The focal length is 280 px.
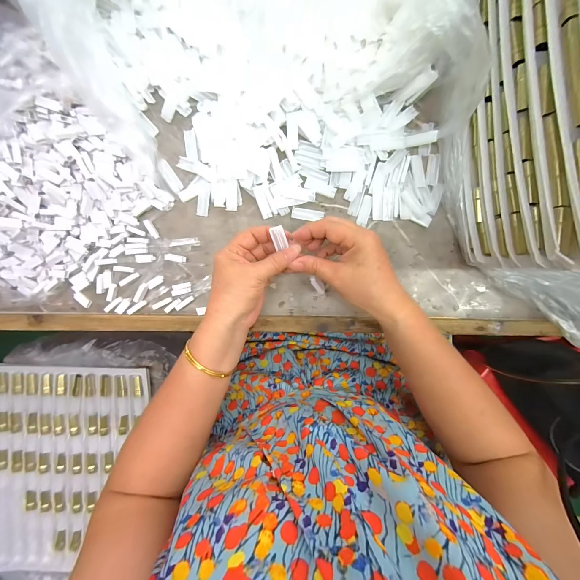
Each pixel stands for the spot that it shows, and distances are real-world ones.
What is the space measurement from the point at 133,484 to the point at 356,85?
0.47 m

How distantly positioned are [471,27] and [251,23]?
0.23 meters

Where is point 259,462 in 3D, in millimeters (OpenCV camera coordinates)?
(-26, 147, 241)

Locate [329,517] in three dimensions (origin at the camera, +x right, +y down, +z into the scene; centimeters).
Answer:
(2.7, 15.4, 19.1)

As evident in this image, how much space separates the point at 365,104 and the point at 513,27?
14.2 centimetres

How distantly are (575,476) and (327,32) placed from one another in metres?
0.80

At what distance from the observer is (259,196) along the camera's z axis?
364 mm

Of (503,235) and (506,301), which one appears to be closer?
(503,235)

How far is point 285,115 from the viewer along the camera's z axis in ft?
1.17

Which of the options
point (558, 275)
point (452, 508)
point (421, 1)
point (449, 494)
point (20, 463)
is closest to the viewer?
point (452, 508)

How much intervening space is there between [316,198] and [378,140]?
0.328ft

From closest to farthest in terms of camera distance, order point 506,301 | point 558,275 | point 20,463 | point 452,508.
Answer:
point 452,508 < point 558,275 < point 506,301 < point 20,463

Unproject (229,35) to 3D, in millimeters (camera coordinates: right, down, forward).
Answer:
(-72, -302, 335)

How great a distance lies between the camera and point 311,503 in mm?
203

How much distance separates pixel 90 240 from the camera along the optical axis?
36.8 centimetres

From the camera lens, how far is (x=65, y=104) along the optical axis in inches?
12.77

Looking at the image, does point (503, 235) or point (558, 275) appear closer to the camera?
point (503, 235)

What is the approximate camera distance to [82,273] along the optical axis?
0.37 m

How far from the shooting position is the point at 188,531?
0.20 meters

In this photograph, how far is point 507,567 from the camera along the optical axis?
0.592ft

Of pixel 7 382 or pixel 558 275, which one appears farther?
pixel 7 382

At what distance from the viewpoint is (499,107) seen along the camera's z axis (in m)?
0.28

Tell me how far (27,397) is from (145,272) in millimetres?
451
